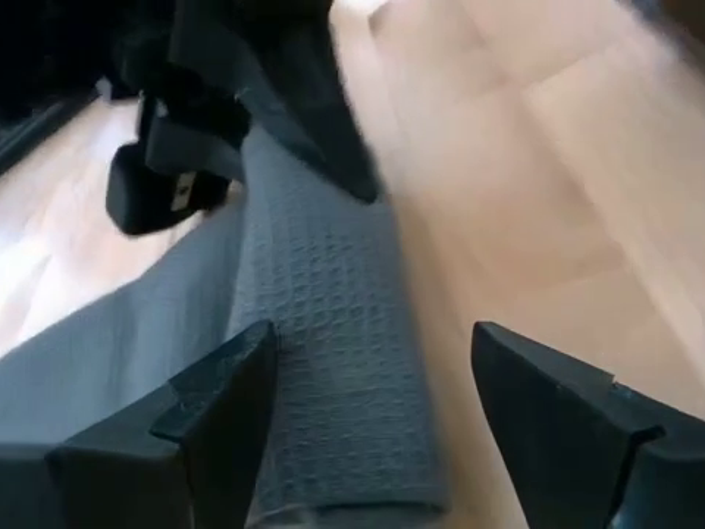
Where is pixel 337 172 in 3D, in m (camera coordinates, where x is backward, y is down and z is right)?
(-0.136, -0.026, -0.005)

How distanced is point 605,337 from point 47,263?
0.388 meters

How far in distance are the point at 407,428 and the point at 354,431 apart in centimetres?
1.3

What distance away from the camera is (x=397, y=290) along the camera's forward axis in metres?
0.133

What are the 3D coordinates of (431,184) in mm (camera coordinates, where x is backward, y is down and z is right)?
(-184, -31, 30)

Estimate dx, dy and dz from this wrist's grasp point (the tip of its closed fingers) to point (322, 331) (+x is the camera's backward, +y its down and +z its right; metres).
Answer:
(-0.011, -0.003, -0.013)

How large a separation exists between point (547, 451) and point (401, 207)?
0.396ft

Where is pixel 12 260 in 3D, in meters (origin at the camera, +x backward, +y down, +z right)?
(-0.415, -0.003, -0.310)

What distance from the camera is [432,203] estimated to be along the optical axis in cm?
17.8

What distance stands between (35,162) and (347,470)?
63.6 centimetres

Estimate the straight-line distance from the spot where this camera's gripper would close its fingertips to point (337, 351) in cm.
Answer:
1.3

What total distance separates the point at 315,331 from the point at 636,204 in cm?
9.7

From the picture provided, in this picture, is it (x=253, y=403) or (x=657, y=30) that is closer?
(x=253, y=403)

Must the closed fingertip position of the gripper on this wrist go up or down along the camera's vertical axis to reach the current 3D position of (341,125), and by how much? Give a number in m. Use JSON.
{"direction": "up", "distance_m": 0.061}

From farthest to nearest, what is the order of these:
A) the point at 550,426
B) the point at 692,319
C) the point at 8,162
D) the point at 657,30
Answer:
the point at 8,162 → the point at 657,30 → the point at 692,319 → the point at 550,426

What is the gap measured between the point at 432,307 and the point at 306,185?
5.5cm

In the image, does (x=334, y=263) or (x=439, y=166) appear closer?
(x=334, y=263)

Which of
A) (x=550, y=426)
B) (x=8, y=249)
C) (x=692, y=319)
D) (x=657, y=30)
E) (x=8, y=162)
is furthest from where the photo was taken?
(x=8, y=162)

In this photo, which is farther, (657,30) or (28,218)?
(28,218)

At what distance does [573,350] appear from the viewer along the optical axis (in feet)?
0.405

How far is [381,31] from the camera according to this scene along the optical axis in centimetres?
27.3

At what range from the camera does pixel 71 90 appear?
0.156 meters

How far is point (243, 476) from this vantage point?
8.0 cm

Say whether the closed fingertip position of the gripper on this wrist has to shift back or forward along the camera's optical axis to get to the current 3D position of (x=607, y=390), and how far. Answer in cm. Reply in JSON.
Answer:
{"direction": "back", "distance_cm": 3.6}

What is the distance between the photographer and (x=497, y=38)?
0.212m

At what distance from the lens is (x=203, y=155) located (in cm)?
18.8

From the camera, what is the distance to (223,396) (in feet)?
0.229
